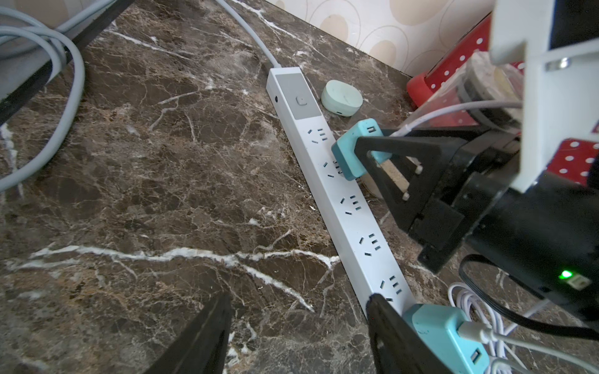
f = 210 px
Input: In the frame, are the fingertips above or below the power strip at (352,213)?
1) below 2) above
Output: 1
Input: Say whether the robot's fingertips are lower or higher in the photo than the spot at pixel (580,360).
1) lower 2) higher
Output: 2
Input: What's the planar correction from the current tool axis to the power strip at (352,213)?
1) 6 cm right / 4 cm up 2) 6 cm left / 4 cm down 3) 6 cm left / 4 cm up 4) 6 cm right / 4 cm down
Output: 4
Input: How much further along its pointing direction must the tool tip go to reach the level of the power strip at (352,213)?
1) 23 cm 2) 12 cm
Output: 2
